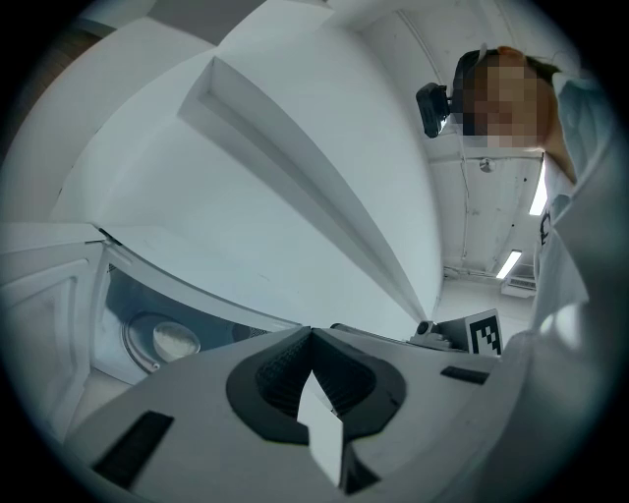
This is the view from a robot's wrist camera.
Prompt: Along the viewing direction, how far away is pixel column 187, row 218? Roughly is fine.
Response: 14 inches

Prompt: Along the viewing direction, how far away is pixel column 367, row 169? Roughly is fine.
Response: 23 inches

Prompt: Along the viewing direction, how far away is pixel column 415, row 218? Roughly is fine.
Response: 41 inches

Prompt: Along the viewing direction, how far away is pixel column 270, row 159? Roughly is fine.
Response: 19 inches

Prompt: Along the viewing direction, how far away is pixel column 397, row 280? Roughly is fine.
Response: 50 inches

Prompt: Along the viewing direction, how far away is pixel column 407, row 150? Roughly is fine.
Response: 35 inches

